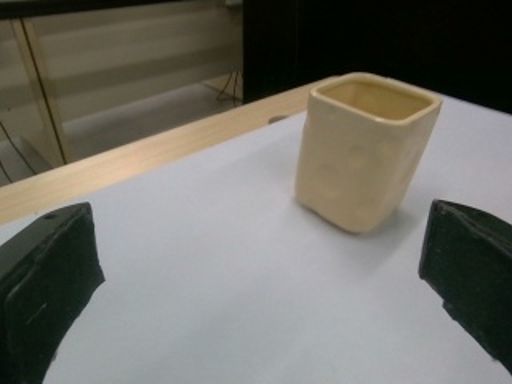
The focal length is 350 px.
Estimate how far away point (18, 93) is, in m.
1.23
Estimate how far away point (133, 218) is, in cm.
31.0
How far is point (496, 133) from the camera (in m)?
0.46
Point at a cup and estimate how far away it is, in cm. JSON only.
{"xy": [357, 178], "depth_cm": 26.1}
